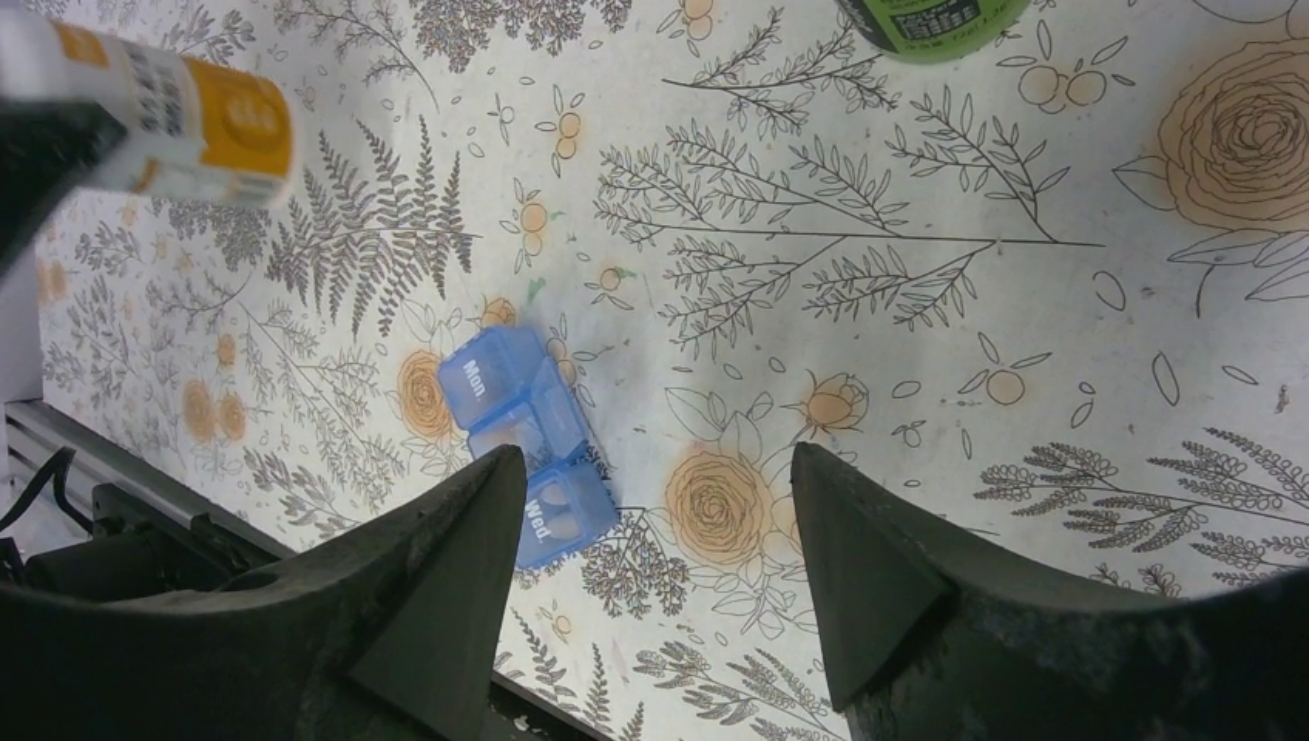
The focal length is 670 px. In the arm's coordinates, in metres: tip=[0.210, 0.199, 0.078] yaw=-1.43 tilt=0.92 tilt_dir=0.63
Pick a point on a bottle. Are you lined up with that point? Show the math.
Bottle: pixel (206, 147)
Spot straight below the gripper: (783, 415)
Offset right in the image ≈ -0.173 m
Offset up in the image ≈ 0.090 m
Image right, in the arm's axes = (cos(yaw), sin(yaw)) = (cos(-1.43), sin(-1.43)) = (0.140, -0.990)
Image up, in the arm's axes = (-sin(yaw), cos(yaw)) = (0.990, 0.140)
Move = offset right · image right + offset up · image up = -0.173 · (0.140, -0.990) + 0.090 · (0.990, 0.140) = (0.065, 0.184) m
Goal = tip + move = (0.210, 0.199) + (0.065, 0.184) = (0.275, 0.383) m
Distance to move = √(0.065² + 0.184²) = 0.195 m
Lined up (within 0.02 m)? 0.195 ≥ 0.02, so no
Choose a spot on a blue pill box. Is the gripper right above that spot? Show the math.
Blue pill box: pixel (511, 402)
Spot straight below the gripper: (783, 415)
Offset right in the image ≈ -0.096 m
Offset up in the image ≈ 0.001 m
Image right, in the arm's axes = (cos(yaw), sin(yaw)) = (cos(-1.43), sin(-1.43)) = (0.140, -0.990)
Image up, in the arm's axes = (-sin(yaw), cos(yaw)) = (0.990, 0.140)
Move = offset right · image right + offset up · image up = -0.096 · (0.140, -0.990) + 0.001 · (0.990, 0.140) = (-0.012, 0.095) m
Goal = tip + move = (0.210, 0.199) + (-0.012, 0.095) = (0.198, 0.294) m
Distance to move = √((-0.012)² + 0.095²) = 0.096 m
Lined up (within 0.02 m)? 0.096 ≥ 0.02, so no
